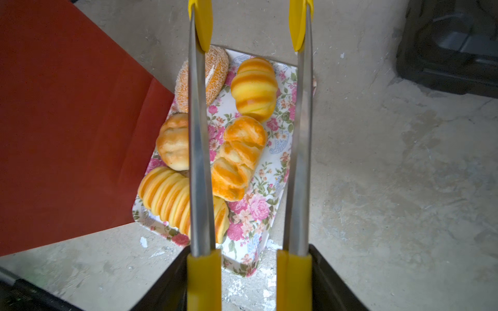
EE-frame delta to the small pale roll @ x=216, y=57: Left 1.9 inches / up 3.7 inches / forward 9.3 inches
range to the floral tray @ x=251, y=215: 10.4 inches
